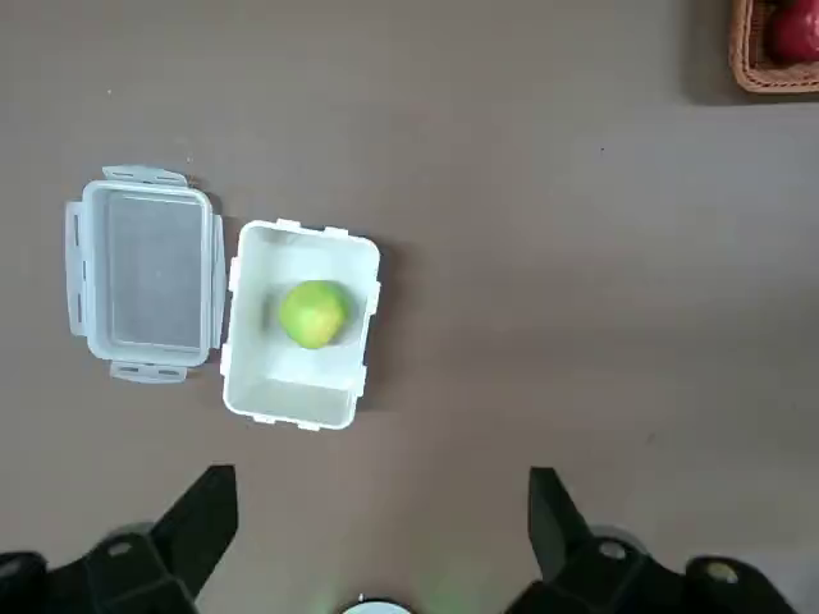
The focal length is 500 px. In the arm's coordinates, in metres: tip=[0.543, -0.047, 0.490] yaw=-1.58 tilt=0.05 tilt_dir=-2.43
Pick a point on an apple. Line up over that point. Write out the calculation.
Apple: pixel (314, 310)
Where the gripper would land: (398, 291)
Offset right in the picture: about -0.098 m
Offset up in the picture: about -0.014 m
Picture right, in the arm's axes = (cos(yaw), sin(yaw)) = (cos(-1.58), sin(-1.58)) = (-0.009, -1.000)
Picture up, in the arm's axes = (-sin(yaw), cos(yaw)) = (1.000, -0.009)
Move = offset right * picture right + offset up * picture up = -0.098 * (-0.009, -1.000) + (-0.014) * (1.000, -0.009) = (-0.013, 0.098) m
Target = tip + move = (0.543, -0.047) + (-0.013, 0.098) = (0.530, 0.051) m
Distance to move = sqrt((-0.013)^2 + 0.098^2) = 0.099 m
Lined up before the move (within 0.02 m)? 0.099 >= 0.02, so no
